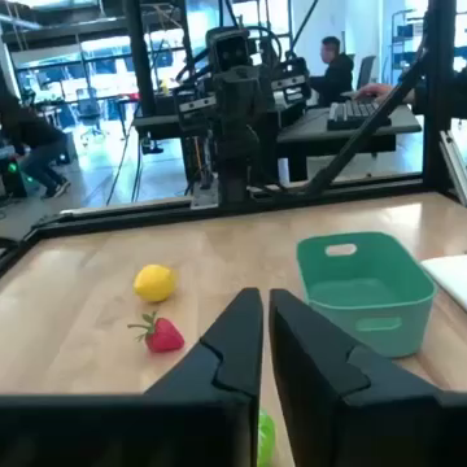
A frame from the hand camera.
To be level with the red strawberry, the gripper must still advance 24 cm.
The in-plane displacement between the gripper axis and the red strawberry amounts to 7 cm to the left and 16 cm down.
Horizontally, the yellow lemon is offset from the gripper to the left.
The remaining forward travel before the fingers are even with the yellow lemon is 33 cm.
